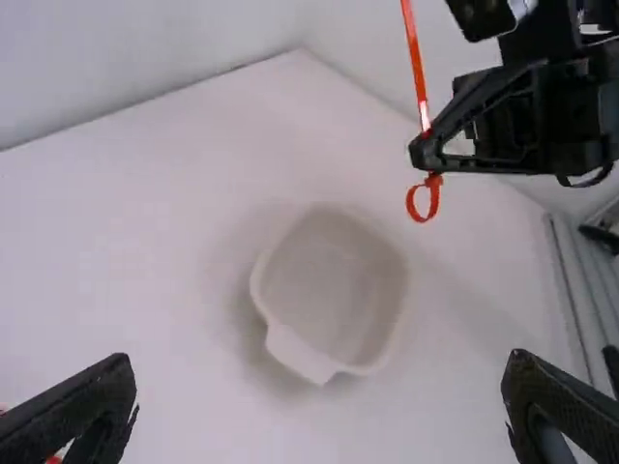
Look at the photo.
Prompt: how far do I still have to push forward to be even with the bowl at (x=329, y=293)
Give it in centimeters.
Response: Approx. 25.7 centimetres.

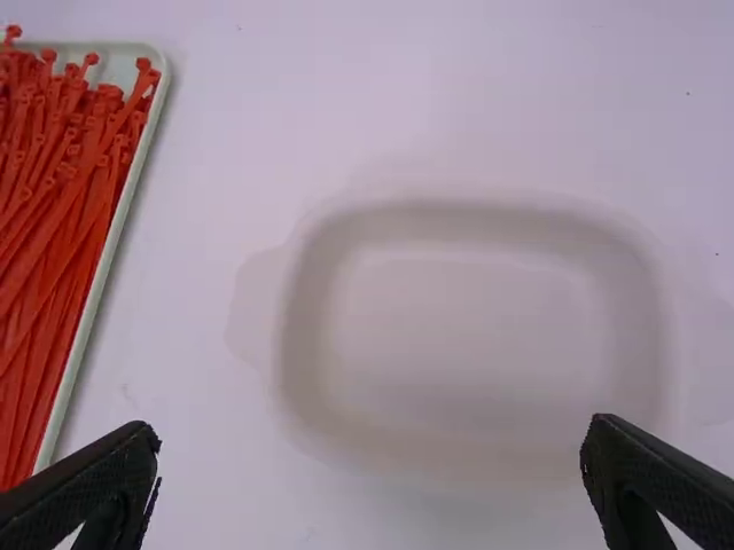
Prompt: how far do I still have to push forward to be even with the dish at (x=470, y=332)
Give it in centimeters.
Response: Approx. 14.2 centimetres.

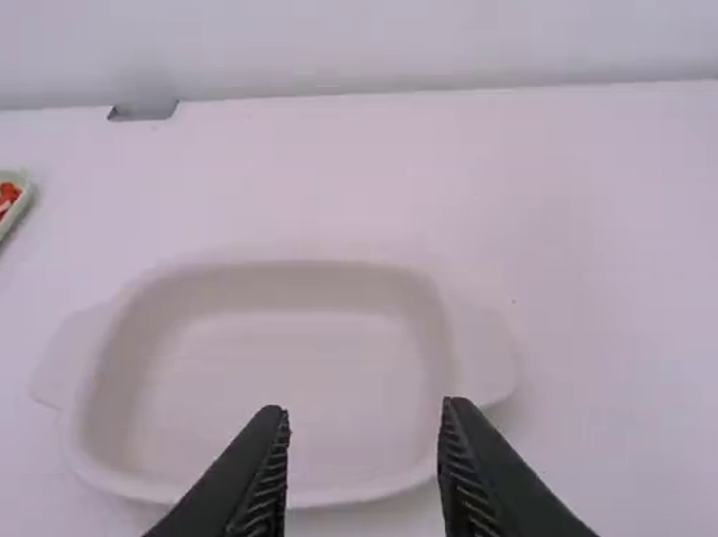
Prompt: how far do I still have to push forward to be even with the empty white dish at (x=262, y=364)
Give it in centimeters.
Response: Approx. 18.4 centimetres.

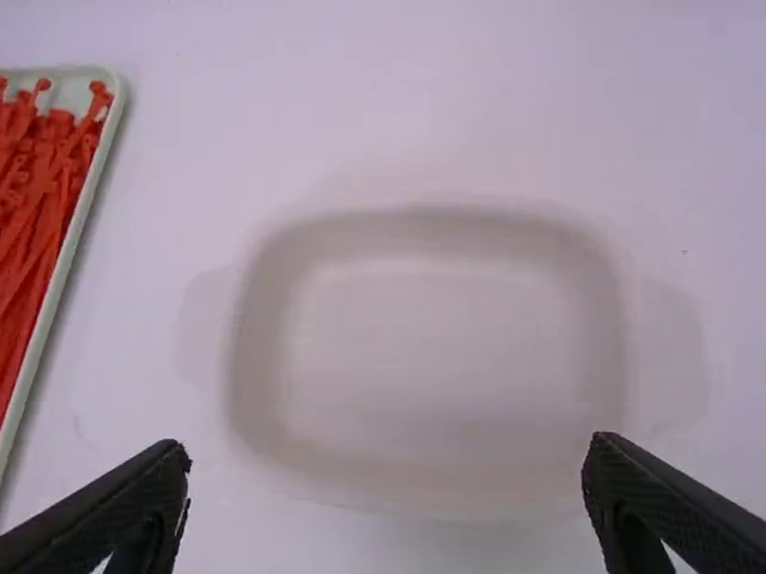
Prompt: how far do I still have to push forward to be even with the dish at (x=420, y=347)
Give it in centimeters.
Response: Approx. 14.1 centimetres.

